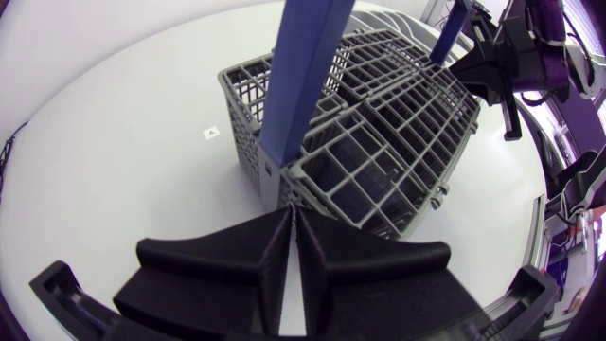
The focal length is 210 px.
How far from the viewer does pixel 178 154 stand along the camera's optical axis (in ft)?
0.74

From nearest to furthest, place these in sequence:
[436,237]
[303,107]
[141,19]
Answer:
[303,107], [436,237], [141,19]

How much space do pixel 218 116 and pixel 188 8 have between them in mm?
377

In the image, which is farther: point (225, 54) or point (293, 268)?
point (225, 54)

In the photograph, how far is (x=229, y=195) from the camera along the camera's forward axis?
211mm

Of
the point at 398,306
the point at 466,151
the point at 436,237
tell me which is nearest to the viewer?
the point at 398,306

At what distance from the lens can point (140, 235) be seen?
0.17m

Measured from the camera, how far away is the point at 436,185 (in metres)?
0.11

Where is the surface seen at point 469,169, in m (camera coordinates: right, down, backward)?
(0.294, 0.025, -0.273)

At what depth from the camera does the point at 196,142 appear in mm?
238

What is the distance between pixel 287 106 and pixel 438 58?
0.678 feet

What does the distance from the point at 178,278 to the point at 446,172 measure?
6.09 inches

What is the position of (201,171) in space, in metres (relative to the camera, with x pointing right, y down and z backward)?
(-0.102, 0.019, -0.220)

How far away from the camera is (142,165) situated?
0.696 feet

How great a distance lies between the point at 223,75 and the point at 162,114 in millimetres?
178

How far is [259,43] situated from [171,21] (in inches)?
10.42

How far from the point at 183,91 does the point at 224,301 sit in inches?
12.40

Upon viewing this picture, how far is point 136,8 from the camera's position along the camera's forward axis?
0.975 feet

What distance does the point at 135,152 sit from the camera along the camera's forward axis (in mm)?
219

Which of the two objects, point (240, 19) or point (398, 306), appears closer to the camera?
point (398, 306)

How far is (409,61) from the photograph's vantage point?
0.566ft

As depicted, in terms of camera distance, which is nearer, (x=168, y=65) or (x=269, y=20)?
(x=168, y=65)

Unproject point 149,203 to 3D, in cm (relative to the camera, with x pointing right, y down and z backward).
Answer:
(-15.8, 5.3, -19.1)
